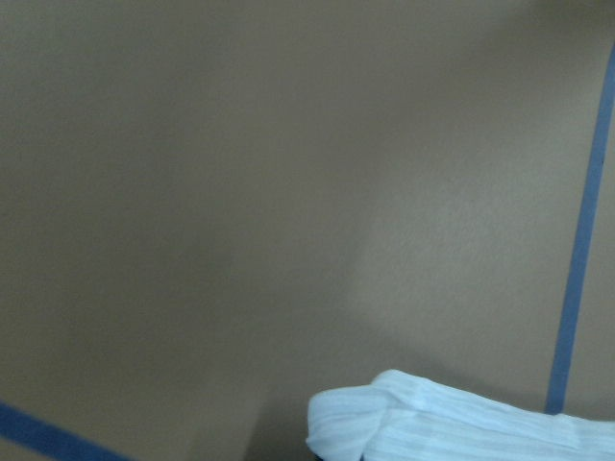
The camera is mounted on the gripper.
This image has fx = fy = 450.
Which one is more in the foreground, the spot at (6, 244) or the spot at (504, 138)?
The spot at (6, 244), I think.
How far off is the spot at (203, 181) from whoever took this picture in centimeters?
About 20.8cm.
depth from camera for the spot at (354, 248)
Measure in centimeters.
It's about 21.8cm away.
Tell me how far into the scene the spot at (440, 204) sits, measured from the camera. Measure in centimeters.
About 23.9cm.
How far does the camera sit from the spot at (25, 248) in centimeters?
Roughly 18.1cm from the viewpoint.
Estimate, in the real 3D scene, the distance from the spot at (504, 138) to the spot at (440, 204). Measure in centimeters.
Approximately 6.7cm.
